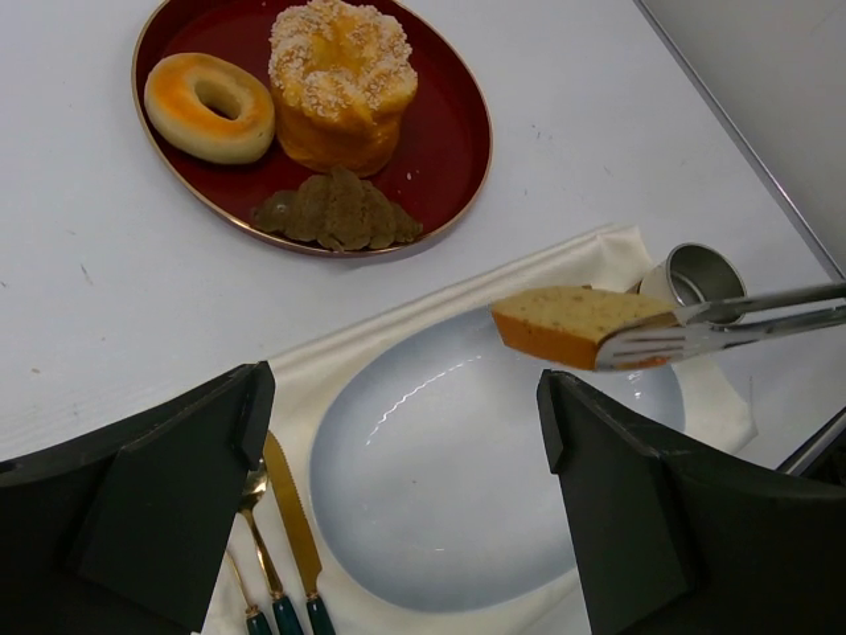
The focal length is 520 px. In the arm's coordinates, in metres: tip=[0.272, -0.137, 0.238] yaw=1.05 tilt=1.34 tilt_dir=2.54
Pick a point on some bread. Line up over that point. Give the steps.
Bread: at (559, 324)
Spot straight below the gripper: (308, 478)
Gap right in the picture ~ 0.121 m
Gap up in the picture ~ 0.079 m
Picture right, in the arm's axes = (cos(yaw), sin(yaw)) = (cos(1.05), sin(1.05)) = (0.498, 0.867)
Picture up, in the arm's axes = (-sin(yaw), cos(yaw)) = (-0.867, 0.498)
Move = gap right * picture right + gap up * picture up = 0.121 * (0.498, 0.867) + 0.079 * (-0.867, 0.498) = (-0.008, 0.144) m
Goal = tip + move = (0.272, -0.137) + (-0.008, 0.144) = (0.264, 0.007) m
Distance to move = sqrt((-0.008)**2 + 0.144**2) = 0.144 m
Lined up before the move (within 0.02 m)? 0.144 >= 0.02, so no
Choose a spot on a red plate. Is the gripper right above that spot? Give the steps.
Red plate: at (436, 172)
Spot straight below the gripper: (308, 478)
Gap right in the picture ~ 0.089 m
Gap up in the picture ~ 0.277 m
Picture right, in the arm's axes = (cos(yaw), sin(yaw)) = (cos(1.05), sin(1.05)) = (0.498, 0.867)
Picture up, in the arm's axes = (-sin(yaw), cos(yaw)) = (-0.867, 0.498)
Move = gap right * picture right + gap up * picture up = 0.089 * (0.498, 0.867) + 0.277 * (-0.867, 0.498) = (-0.196, 0.215) m
Goal = tip + move = (0.272, -0.137) + (-0.196, 0.215) = (0.076, 0.078) m
Distance to move = sqrt((-0.196)**2 + 0.215**2) = 0.291 m
Lined up (within 0.02 m)? 0.291 >= 0.02, so no
